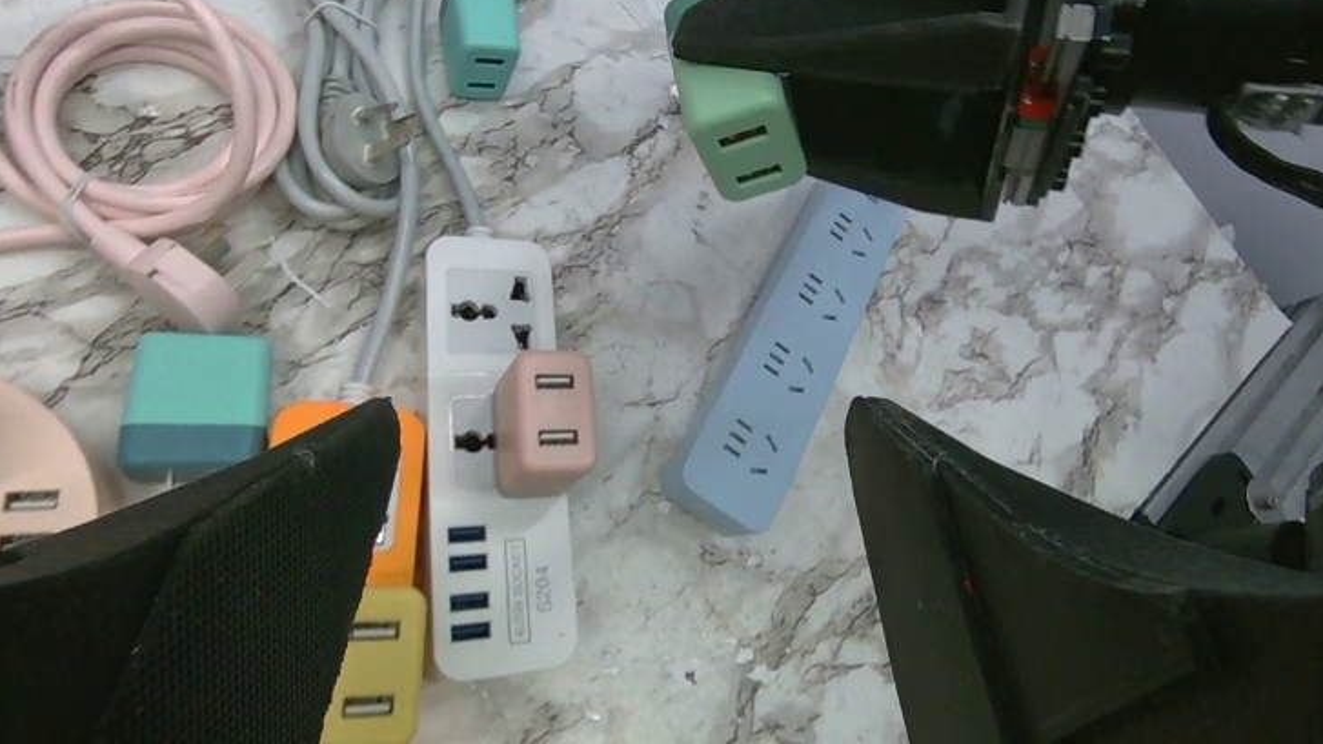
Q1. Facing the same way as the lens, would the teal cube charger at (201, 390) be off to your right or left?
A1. left

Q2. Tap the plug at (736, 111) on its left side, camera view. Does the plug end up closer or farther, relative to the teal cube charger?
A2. farther

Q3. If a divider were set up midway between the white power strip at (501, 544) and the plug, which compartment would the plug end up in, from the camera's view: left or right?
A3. right

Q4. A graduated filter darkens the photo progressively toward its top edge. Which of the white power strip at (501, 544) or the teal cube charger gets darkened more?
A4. the teal cube charger

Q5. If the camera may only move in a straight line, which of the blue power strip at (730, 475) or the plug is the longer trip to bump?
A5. the blue power strip

